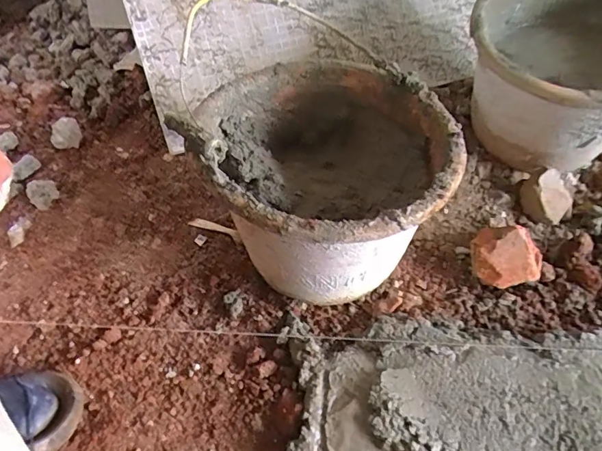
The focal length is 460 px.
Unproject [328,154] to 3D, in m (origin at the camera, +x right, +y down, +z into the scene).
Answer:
(0.033, -0.087, 0.562)

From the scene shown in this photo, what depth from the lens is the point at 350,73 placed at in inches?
21.54

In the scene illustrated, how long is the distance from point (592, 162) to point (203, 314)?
23.13 inches

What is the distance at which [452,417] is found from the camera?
1.444ft

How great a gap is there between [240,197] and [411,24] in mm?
498

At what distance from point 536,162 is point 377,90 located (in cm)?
25.8

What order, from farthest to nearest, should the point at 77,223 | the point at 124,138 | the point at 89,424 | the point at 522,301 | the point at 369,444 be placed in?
the point at 124,138 → the point at 77,223 → the point at 522,301 → the point at 89,424 → the point at 369,444

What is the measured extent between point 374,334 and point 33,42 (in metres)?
0.905

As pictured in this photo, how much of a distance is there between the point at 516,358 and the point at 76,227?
590 mm

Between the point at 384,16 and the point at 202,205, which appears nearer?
the point at 202,205

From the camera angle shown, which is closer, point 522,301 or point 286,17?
point 522,301

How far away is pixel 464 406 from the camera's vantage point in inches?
17.57

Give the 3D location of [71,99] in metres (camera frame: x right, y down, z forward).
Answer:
(-0.410, -0.225, 0.821)

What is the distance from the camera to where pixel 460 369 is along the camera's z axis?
0.470 m

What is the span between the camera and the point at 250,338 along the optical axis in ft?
1.735

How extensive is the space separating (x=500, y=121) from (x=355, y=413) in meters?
0.407

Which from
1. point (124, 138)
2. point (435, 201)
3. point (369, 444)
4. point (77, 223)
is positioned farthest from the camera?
point (124, 138)

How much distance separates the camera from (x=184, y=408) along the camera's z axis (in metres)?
0.493

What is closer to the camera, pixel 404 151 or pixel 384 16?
pixel 404 151

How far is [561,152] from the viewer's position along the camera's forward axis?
591 millimetres

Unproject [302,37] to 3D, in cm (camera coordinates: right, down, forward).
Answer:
(0.3, -29.5, 72.1)

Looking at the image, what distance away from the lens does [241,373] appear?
505 millimetres

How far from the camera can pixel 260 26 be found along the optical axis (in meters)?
0.716
